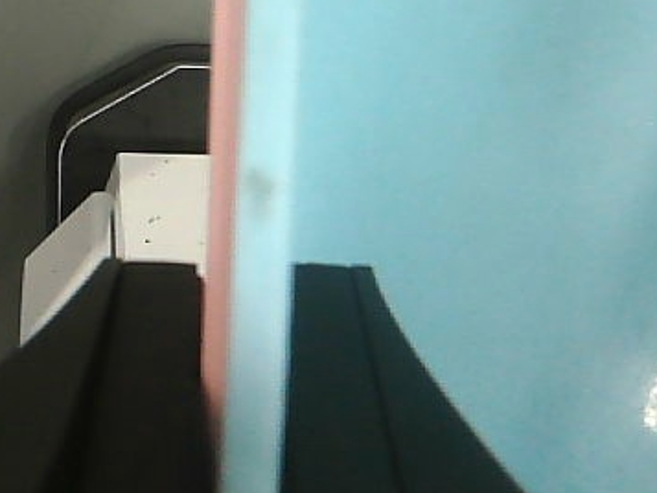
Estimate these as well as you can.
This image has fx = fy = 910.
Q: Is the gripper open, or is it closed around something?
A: Closed around a light blue object
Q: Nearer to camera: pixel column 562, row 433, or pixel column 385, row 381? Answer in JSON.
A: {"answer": "pixel column 385, row 381"}
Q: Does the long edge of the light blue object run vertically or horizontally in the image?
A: Vertically
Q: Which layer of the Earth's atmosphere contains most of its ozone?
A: The stratosphere contains most of the Earth's ozone.
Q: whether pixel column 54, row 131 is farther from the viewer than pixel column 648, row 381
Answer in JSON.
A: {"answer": true}
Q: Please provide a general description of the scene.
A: A light blue object with a glossy surface and a pinkish strip along one side fills much of the view. Dark gripper fingers appear in the lower part of the image. Behind them are white angular shapes and a black item with a thin pale outline, set against a grey background.
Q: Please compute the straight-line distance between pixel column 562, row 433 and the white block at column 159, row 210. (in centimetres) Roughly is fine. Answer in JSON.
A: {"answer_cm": 80}
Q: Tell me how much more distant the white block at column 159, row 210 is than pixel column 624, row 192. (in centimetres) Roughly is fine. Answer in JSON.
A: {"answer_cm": 77}
